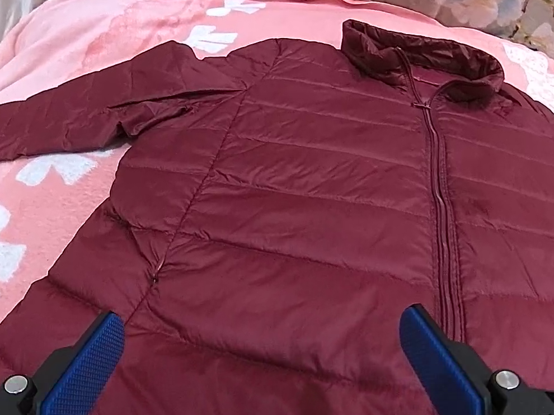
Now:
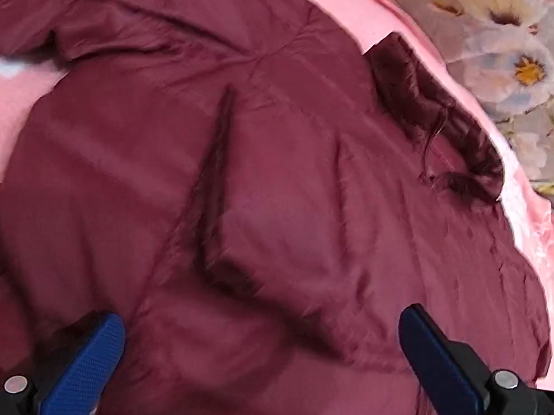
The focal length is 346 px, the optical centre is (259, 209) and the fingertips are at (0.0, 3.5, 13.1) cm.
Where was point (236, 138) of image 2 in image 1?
[235, 136]
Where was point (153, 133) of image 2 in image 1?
[183, 147]
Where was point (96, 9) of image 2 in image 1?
[138, 107]
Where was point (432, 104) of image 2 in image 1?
[387, 49]
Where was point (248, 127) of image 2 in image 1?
[242, 128]
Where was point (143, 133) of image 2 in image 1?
[178, 149]
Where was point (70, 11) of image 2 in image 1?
[125, 114]
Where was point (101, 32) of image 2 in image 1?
[144, 117]
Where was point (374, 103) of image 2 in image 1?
[355, 77]
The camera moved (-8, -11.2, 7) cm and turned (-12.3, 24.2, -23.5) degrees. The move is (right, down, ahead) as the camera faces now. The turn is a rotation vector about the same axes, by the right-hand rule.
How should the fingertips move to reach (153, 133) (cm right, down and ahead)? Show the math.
Same point in image 1: (183, 147)
Lens distortion: small
Without the rotation = (183, 147) rotated by (12.3, -24.2, 23.5) degrees = (54, -23)
Parallax in y = -23 - 133 = -156 px
Pixels from centre = -23 - 209 = -232 px
Depth = (focal length * move down - pixels from centre * move ahead) / parallax = (346 * (-11.2) - (-232) * 7) / (-156) = (-3875.2 - (-1624)) / (-156) = -2251.2 / (-156) = 14.4 cm
Right of the camera ≈ -4.7 cm
Down from the camera ≈ -3.4 cm
Offset = (right, down, depth) - fingertips = (-4.7, -3.4, 14.4) - (0.0, 3.5, 13.1) = (-4.7, -6.9, 1.3) cm
Between the fingers? no
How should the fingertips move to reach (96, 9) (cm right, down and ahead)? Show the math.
Same point in image 1: (138, 107)
Lens distortion: too large to triangulate
Depth by eye ≈ 14.4 cm
Right of the camera ≈ -8.5 cm
Down from the camera ≈ -10.5 cm
Offset = (right, down, depth) - fingertips = (-8.5, -10.5, 14.4) - (0.0, 3.5, 13.1) = (-8.5, -14.0, 1.3) cm
Between the fingers? no
